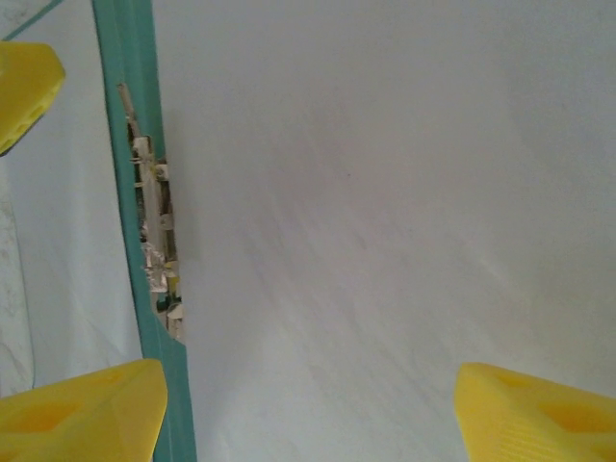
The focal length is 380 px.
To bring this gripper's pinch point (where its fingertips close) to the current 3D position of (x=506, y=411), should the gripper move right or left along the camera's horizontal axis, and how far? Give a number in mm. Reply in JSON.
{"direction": "right", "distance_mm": 37}

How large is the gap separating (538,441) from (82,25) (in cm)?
28.4

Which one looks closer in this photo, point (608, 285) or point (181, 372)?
point (608, 285)

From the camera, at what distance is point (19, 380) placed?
42.5 cm

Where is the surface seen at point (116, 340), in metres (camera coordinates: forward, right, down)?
(0.255, -0.129, 0.072)

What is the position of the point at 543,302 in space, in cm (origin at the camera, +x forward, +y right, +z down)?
(9.8, 6.1, 1.8)

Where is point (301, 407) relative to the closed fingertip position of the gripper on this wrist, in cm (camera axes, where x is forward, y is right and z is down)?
(6.4, -0.3, 3.6)

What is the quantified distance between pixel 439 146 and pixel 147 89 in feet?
0.50

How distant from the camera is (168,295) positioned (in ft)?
0.64

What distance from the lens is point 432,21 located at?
0.10 m

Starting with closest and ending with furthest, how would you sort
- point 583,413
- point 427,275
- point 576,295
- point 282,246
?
point 583,413 → point 576,295 → point 427,275 → point 282,246

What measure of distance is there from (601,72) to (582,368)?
71 millimetres

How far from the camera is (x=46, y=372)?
360 millimetres

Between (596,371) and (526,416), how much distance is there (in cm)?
4.4

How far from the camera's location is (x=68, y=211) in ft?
0.90

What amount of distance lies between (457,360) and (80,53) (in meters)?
0.26

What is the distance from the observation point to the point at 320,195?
0.14m

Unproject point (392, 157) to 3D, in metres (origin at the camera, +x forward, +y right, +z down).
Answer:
(0.117, 0.026, -0.024)

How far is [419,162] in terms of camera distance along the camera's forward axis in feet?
0.37

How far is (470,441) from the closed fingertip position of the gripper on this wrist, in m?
0.04

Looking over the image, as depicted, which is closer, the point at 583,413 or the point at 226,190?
the point at 583,413

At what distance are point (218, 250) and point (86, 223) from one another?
139 millimetres

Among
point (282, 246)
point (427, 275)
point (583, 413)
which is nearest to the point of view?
point (583, 413)

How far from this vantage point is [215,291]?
18.1 cm

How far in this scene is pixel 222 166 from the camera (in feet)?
0.54

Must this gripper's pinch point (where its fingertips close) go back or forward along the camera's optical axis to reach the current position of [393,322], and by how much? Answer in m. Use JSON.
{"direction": "forward", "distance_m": 0.033}
